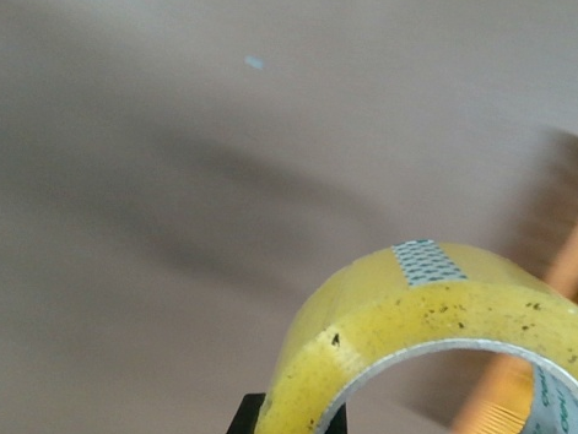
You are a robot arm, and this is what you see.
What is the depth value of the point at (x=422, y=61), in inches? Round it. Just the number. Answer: 15
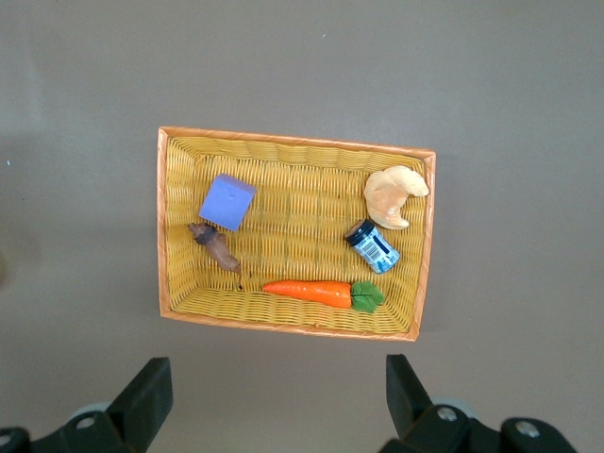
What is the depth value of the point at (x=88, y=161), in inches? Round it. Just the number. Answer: 23
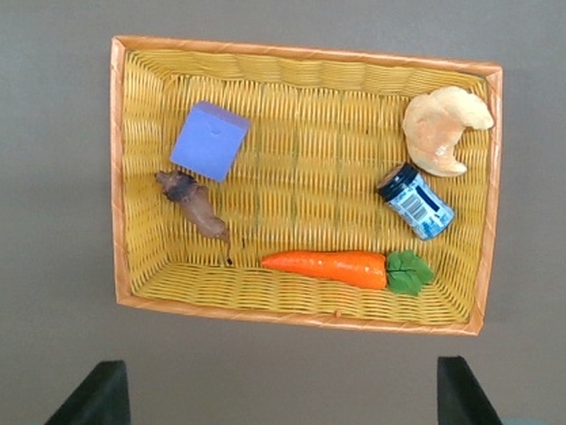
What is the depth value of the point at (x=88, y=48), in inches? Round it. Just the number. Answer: 23
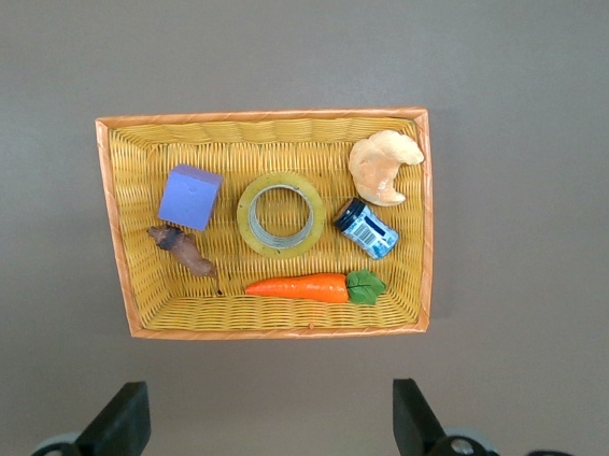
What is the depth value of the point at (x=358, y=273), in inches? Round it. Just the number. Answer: 22
